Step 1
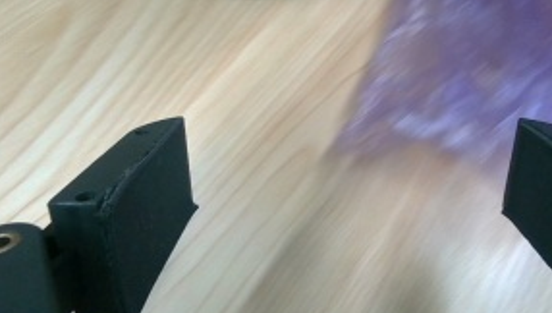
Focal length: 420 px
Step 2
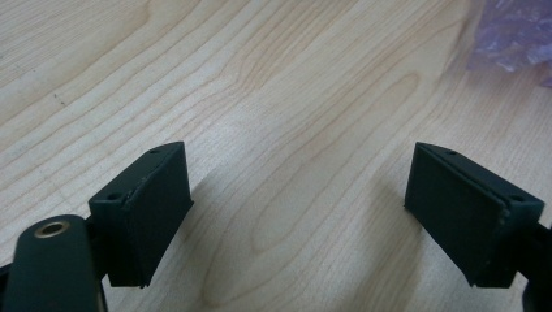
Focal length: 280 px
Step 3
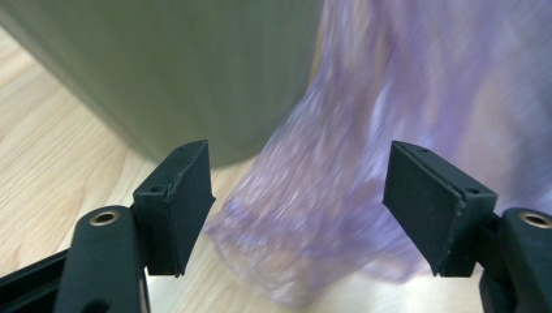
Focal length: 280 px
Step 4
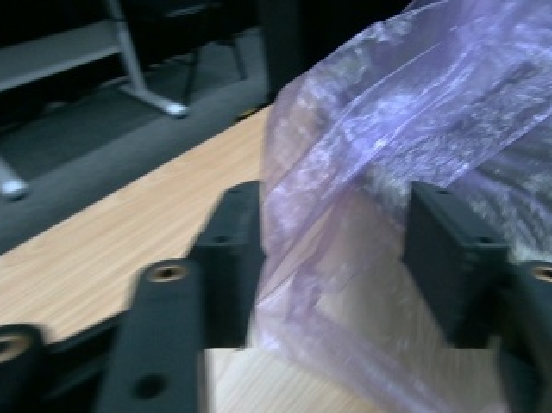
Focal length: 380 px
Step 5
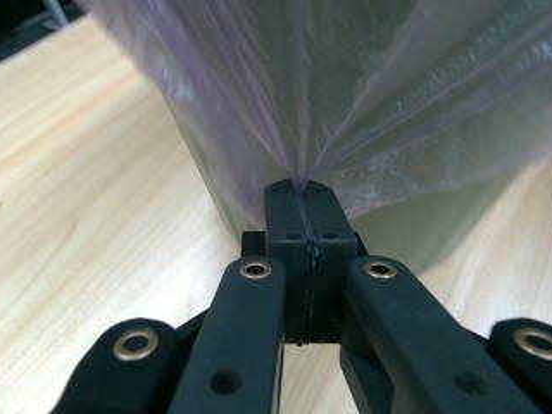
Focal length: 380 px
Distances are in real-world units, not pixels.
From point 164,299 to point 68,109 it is 8.4 in.
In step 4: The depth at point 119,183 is 60.9 in.
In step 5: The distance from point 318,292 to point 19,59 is 17.2 in.
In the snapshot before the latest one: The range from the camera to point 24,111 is 75.6 in.
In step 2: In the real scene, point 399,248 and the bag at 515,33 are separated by 5.1 in, point to point.
